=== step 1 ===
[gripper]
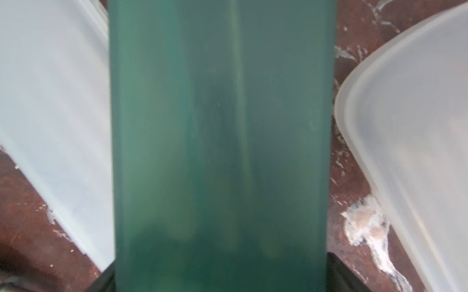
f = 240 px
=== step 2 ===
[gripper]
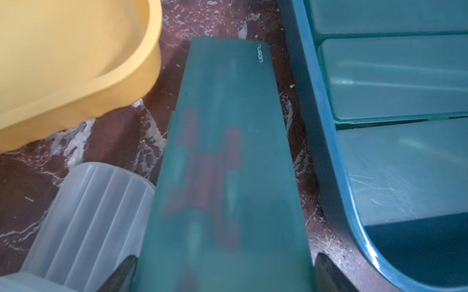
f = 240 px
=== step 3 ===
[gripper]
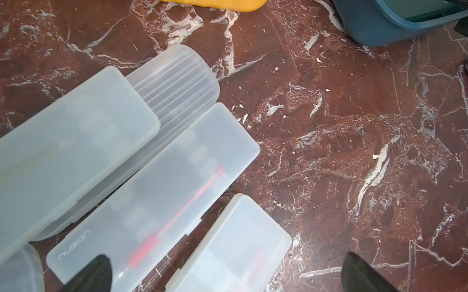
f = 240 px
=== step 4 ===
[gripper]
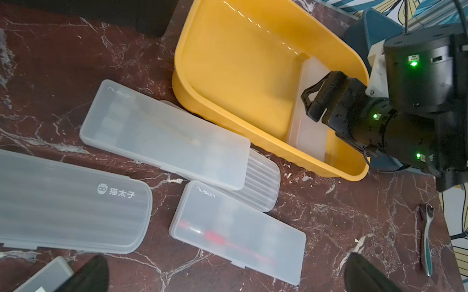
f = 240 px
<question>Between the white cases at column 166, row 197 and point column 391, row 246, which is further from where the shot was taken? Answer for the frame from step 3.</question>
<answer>I think point column 391, row 246.</answer>
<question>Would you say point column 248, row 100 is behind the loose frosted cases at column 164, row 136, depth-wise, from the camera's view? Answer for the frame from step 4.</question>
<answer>Yes.</answer>
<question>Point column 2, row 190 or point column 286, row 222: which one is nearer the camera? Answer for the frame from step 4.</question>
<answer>It's point column 2, row 190.</answer>
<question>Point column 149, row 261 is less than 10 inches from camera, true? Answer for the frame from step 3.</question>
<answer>Yes.</answer>
